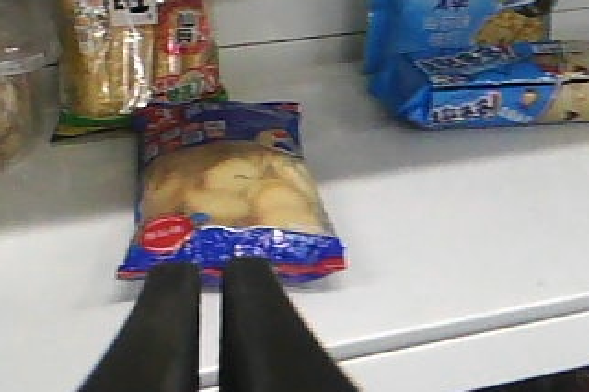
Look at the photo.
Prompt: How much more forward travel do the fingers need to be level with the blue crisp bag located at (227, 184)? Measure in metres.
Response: 0.360 metres.

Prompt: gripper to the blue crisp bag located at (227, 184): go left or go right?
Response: Right.

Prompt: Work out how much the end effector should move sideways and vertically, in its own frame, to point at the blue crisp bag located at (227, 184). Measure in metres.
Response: 0.017 metres right, 0.157 metres down.

